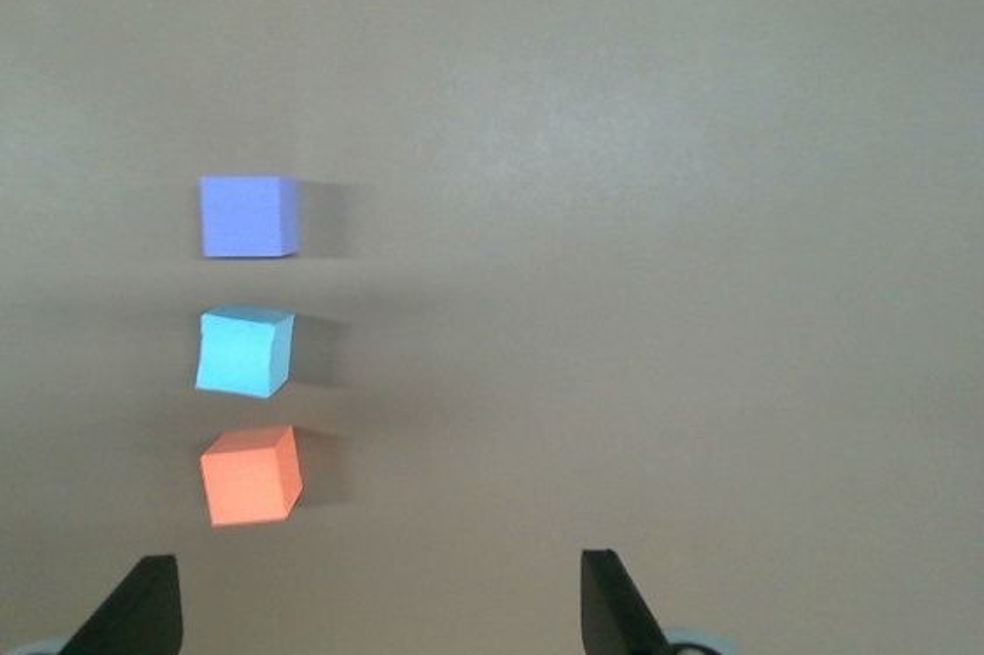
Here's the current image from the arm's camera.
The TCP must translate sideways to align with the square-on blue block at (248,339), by 12.2 cm left.
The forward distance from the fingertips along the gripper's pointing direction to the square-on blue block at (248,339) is 36.4 cm.
